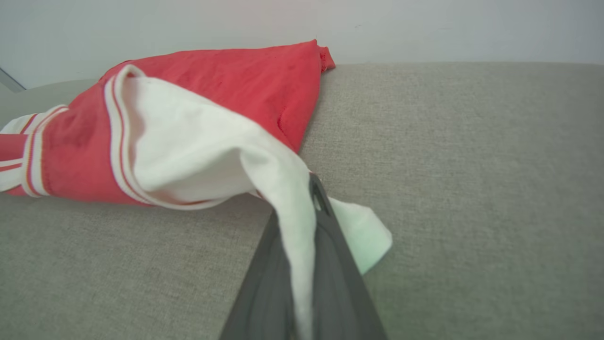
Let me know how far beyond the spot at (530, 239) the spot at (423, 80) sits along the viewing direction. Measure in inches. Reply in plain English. How much farther the spot at (423, 80) is than the spot at (530, 239) from the camera: 4.3 inches.
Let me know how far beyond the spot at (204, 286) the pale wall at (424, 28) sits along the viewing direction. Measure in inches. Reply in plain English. How much farther the pale wall at (424, 28) is than the spot at (204, 286) from the camera: 8.5 inches.
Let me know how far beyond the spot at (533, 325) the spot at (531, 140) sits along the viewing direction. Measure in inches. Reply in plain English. How much farther the spot at (531, 140) is than the spot at (533, 325) from the camera: 2.8 inches.
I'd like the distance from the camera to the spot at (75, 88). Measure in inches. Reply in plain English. The camera is separated from the spot at (75, 88) by 13.8 inches.
